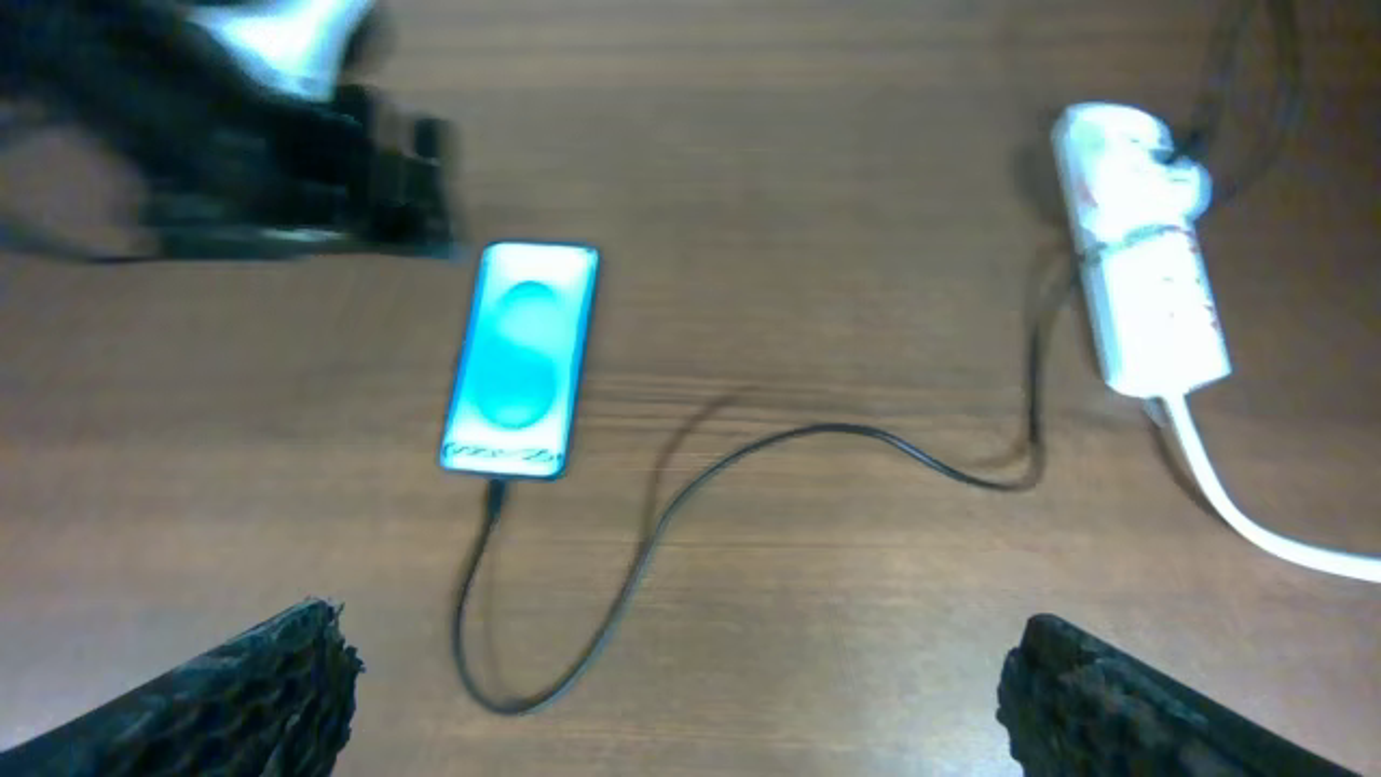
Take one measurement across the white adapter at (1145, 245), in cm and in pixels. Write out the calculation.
Physical size: about 7.1 cm
Endpoints: (1082, 259), (1193, 236)
Apparent size = sqrt((1193 - 1082)^2 + (259 - 236)^2) = 113 px
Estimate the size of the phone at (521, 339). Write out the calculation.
Physical size: about 15.6 cm
Endpoints: (500, 476), (537, 245)
Apparent size = sqrt((537 - 500)^2 + (476 - 245)^2) = 234 px
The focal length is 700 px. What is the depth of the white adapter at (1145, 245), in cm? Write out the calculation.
Distance = focal length * physical size / apparent size = 700 * 7.1 / 113 = 44.0 cm
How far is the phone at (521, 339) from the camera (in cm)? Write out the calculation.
Distance = focal length * physical size / apparent size = 700 * 15.6 / 234 = 46.7 cm
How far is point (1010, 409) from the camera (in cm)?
43.8
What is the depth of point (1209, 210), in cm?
49.0
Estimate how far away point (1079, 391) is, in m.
0.442
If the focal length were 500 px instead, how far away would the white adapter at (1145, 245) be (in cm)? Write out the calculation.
Distance = focal length * physical size / apparent size = 500 * 7.1 / 113 = 31.4 cm
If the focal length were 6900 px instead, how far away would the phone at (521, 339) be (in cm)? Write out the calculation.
Distance = focal length * physical size / apparent size = 6900 * 15.6 / 234 = 460.0 cm
